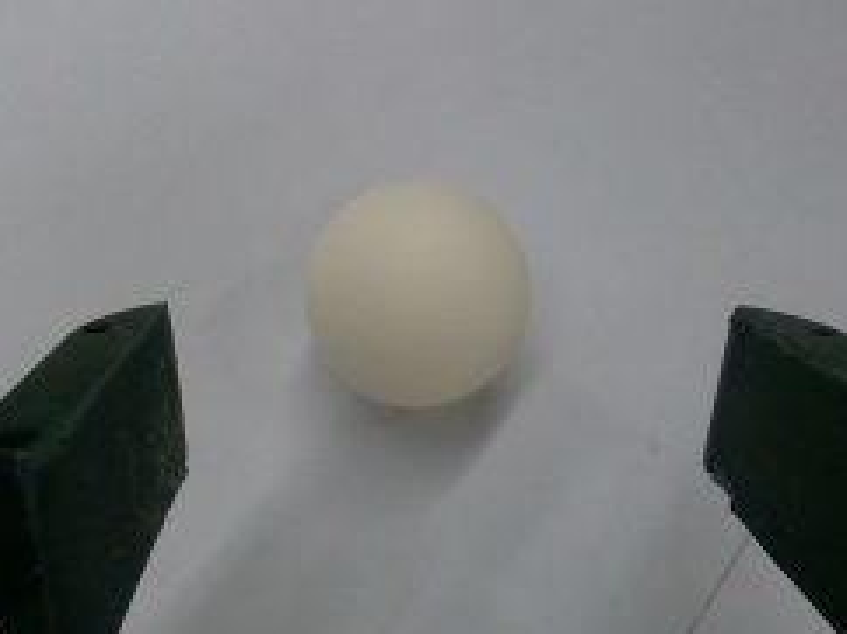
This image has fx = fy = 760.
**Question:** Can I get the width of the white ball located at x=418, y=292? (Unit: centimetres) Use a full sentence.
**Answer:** To grasp the white ball located at x=418, y=292, the gripper must open about 3.6 cm.

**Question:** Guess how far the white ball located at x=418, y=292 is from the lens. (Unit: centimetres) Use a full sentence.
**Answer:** The white ball located at x=418, y=292 has a depth from the camera of 12.0 cm.

